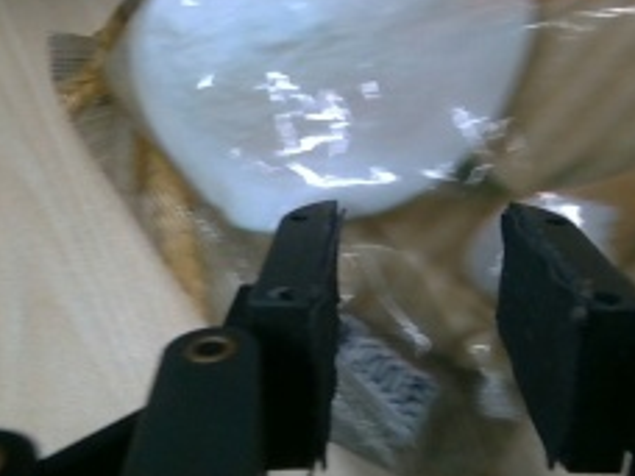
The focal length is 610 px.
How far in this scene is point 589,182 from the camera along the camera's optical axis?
11.4 cm

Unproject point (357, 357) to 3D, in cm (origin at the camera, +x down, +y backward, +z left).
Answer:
(1.9, -9.7, -0.7)

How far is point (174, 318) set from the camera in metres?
0.140

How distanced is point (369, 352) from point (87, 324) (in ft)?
0.253

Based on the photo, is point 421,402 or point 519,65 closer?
point 421,402

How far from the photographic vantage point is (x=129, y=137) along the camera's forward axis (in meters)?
0.159

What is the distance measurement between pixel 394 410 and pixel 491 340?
0.024m

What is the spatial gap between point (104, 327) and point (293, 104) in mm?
67

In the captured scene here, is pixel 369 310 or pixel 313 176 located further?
pixel 313 176

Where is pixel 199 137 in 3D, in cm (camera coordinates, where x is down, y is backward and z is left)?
(-2.4, -14.4, 2.8)

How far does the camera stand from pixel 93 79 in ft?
0.561

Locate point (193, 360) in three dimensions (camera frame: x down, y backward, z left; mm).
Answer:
(13, -66, 13)

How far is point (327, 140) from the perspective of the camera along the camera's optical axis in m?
0.138

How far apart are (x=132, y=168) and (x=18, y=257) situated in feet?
0.116

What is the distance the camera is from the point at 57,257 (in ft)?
0.505

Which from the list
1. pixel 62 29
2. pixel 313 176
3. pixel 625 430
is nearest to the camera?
pixel 625 430

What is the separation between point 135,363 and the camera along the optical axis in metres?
0.139

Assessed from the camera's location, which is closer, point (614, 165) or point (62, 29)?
point (614, 165)

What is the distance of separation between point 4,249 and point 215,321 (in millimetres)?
69

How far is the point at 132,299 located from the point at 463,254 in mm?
80

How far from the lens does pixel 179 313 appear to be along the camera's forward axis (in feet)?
0.456

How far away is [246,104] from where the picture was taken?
14.3 centimetres

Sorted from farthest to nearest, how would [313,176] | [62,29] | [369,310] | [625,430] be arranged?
[62,29] > [313,176] > [369,310] > [625,430]
